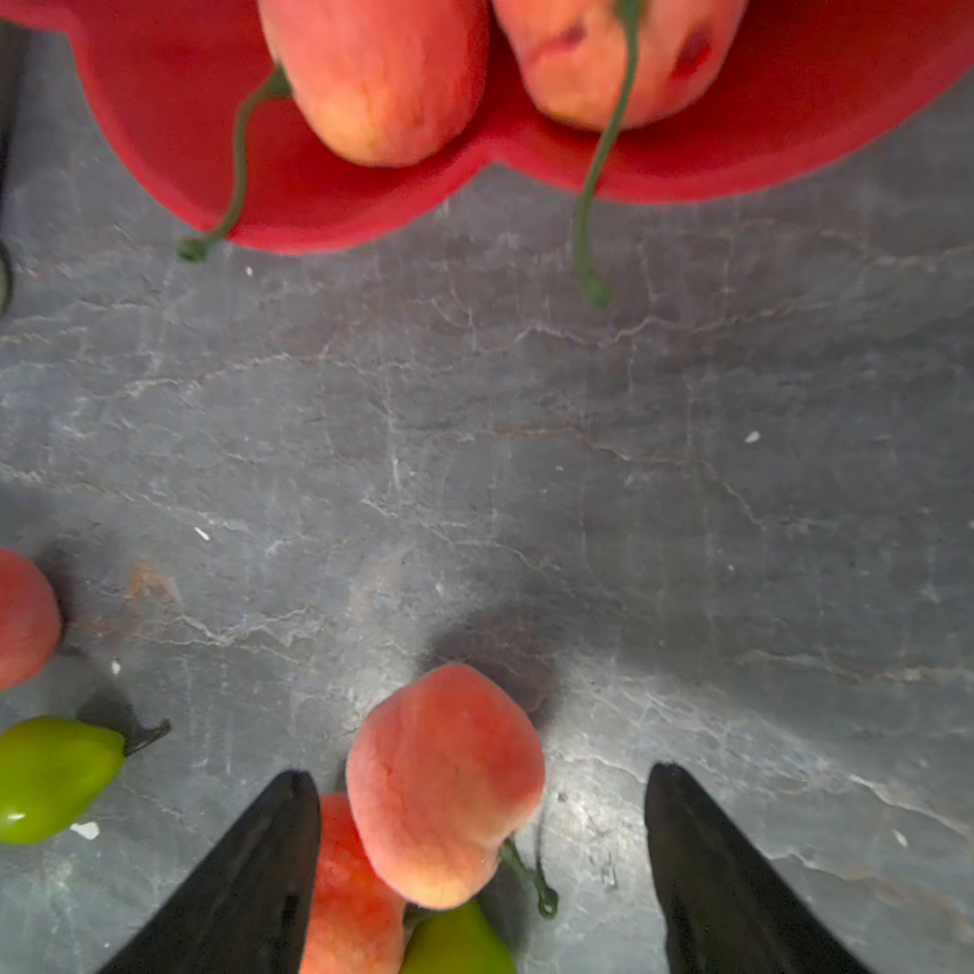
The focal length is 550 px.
Is the glossy green pear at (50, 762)'s pixel column index in the image lower than the peach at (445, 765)'s?
=> yes
To swap the peach and the glossy green pear, which way should someone at the camera slide the glossy green pear, right or left?
=> right
Which of the image's two halves, left or right, should you print if you want the part of the red fruit bowl at (834, 69) in the print?
=> right
